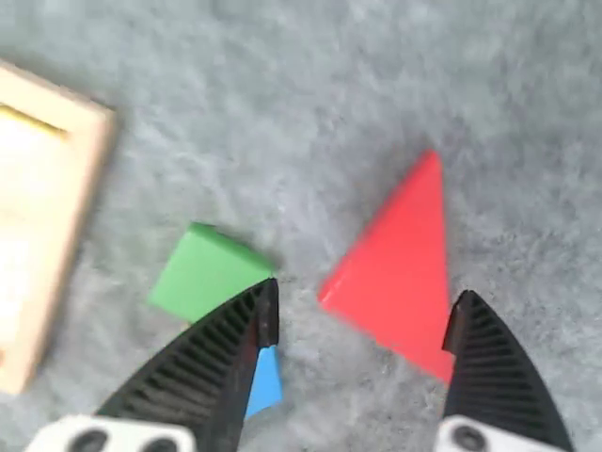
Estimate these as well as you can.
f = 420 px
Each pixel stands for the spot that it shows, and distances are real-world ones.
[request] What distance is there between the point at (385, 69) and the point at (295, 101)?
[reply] 3.0 centimetres
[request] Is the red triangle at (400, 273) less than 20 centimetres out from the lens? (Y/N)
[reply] Y
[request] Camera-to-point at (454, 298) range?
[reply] 16.7 centimetres
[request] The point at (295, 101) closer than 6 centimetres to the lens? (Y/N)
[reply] N
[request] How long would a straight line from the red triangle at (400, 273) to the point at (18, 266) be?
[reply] 13.8 centimetres
